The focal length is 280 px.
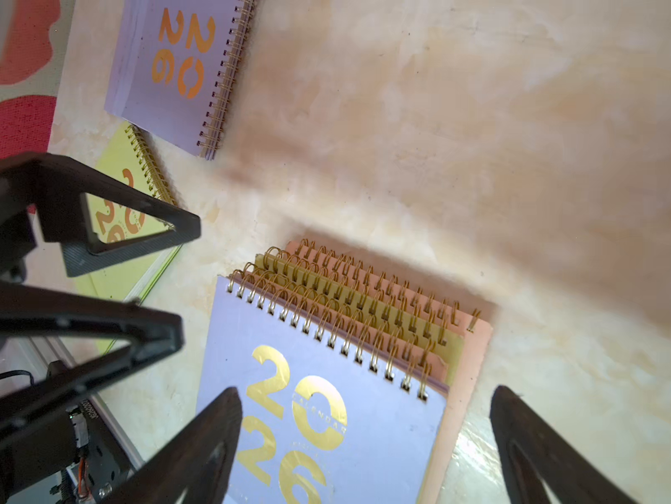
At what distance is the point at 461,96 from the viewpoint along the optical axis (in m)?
0.164

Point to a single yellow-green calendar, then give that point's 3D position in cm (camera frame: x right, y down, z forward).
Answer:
(115, 166), at (-24.2, -8.9, 33.7)

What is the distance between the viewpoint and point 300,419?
0.169 metres

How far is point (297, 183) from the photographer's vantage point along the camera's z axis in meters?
0.226

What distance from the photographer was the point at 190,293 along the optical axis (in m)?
0.295

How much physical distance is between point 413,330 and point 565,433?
0.093 metres

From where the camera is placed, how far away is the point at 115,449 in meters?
0.349

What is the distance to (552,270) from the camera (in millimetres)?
142

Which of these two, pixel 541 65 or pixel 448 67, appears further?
pixel 448 67

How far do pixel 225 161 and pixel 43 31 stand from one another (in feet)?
1.397

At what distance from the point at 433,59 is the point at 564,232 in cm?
12.6

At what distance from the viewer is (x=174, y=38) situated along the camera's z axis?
0.918 feet

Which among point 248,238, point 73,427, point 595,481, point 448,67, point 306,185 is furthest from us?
point 73,427

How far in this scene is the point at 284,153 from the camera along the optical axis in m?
0.233

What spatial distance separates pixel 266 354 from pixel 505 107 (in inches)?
7.67

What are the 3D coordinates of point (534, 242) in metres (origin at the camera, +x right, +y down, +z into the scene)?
(0.111, -0.005, 0.146)

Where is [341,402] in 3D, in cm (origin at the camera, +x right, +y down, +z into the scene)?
(0.4, 7.5, 15.4)

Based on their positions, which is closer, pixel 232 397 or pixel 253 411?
pixel 232 397
